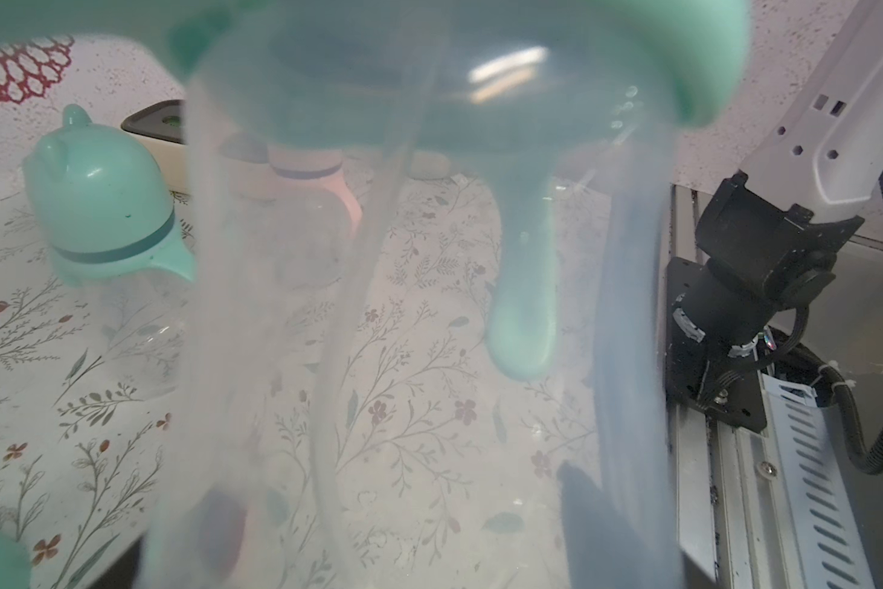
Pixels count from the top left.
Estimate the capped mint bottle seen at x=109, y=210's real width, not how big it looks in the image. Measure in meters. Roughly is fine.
approx. 0.08m
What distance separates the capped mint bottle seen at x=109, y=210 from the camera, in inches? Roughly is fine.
approx. 8in
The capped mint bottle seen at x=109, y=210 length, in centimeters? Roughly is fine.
approx. 20cm
